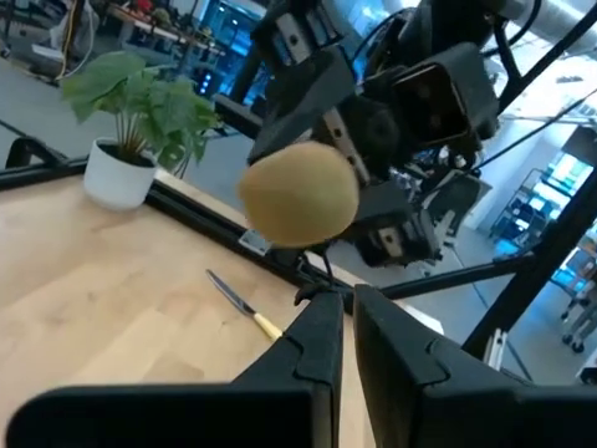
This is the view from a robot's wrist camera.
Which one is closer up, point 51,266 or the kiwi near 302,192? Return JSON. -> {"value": "kiwi near 302,192"}
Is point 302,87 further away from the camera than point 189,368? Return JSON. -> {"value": false}
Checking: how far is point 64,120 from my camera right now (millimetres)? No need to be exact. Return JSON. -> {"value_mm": 3197}
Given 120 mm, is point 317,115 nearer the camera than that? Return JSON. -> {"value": false}
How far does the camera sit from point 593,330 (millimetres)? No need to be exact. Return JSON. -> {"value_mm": 3937}
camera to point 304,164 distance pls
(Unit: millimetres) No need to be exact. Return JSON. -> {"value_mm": 170}
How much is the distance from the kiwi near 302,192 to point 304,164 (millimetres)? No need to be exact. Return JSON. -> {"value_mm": 12}
